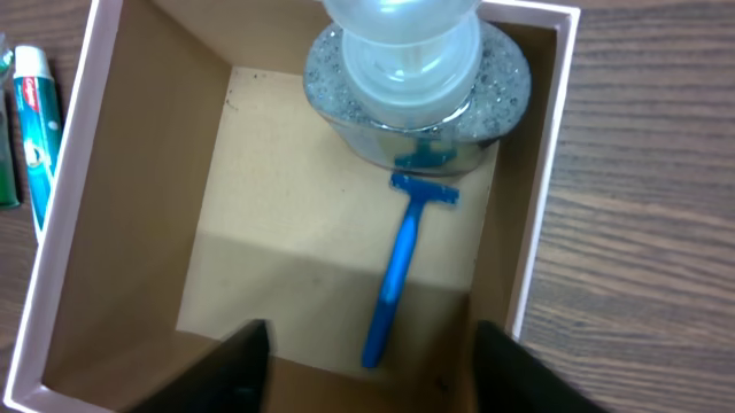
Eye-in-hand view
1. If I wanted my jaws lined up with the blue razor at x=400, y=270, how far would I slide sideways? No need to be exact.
right 2 cm
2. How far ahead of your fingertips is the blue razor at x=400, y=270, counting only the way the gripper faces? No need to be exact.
11 cm
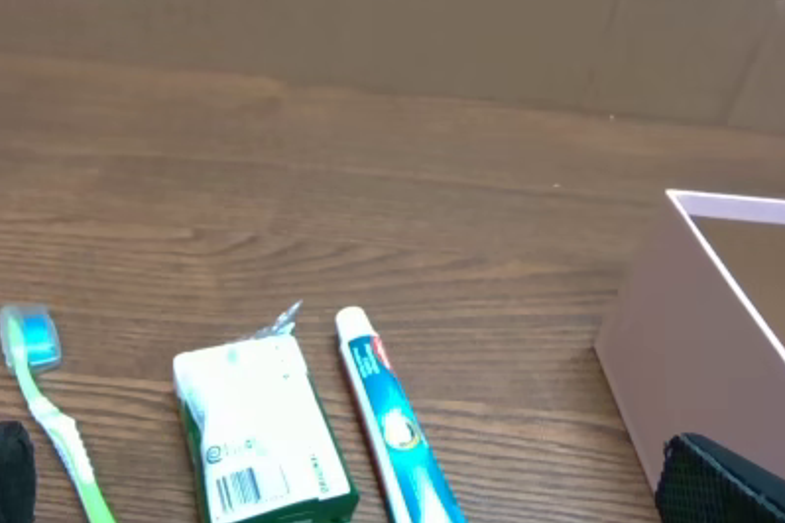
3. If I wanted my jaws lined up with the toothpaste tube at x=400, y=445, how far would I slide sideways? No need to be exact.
right 2 cm
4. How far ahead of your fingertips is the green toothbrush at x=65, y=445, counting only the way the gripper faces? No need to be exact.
12 cm
